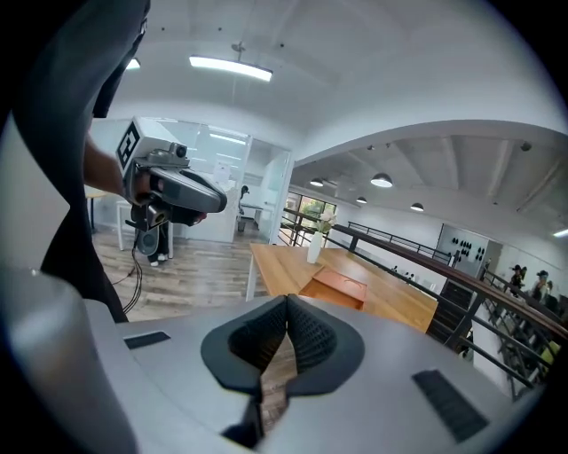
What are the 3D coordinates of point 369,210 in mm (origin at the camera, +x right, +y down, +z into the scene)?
(4749, -1038, 6910)

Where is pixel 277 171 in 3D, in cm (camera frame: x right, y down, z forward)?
(-27.6, -174.8, 390.0)

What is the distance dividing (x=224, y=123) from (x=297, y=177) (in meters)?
3.984

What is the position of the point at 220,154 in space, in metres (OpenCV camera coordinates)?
(-1.596, -1.798, 2.821)

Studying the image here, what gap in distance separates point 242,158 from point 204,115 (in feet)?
4.727

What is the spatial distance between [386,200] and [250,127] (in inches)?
269.36

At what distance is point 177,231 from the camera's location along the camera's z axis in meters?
2.728

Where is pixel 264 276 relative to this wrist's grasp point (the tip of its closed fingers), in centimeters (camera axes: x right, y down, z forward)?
(-11.1, 19.9, 57.5)

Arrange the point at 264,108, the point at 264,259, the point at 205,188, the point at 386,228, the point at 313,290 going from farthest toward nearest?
the point at 386,228, the point at 264,108, the point at 264,259, the point at 313,290, the point at 205,188

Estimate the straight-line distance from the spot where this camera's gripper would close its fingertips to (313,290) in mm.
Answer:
574

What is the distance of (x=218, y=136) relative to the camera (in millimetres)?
2663

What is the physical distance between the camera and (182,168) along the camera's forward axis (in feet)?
0.558

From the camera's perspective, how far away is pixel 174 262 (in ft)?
6.096

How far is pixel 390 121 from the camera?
3.788 ft

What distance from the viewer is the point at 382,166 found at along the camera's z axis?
4574 millimetres

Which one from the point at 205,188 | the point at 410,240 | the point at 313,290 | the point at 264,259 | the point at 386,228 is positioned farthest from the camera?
the point at 386,228

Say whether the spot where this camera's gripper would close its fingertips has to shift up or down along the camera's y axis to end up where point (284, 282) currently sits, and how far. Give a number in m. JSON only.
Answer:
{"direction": "down", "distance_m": 0.221}

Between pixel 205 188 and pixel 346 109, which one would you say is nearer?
pixel 205 188

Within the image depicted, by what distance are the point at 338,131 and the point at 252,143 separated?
218.4cm

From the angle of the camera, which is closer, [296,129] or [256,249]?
[256,249]

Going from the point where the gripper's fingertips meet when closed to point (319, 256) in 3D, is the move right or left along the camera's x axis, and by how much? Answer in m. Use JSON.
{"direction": "right", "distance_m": 0.279}

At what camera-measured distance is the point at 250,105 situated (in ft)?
8.447

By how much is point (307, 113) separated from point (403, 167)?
4120 mm

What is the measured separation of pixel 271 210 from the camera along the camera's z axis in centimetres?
407.9

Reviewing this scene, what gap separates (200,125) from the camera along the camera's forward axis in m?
2.400

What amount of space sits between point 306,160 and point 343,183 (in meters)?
4.283

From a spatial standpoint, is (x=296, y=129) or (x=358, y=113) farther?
(x=296, y=129)
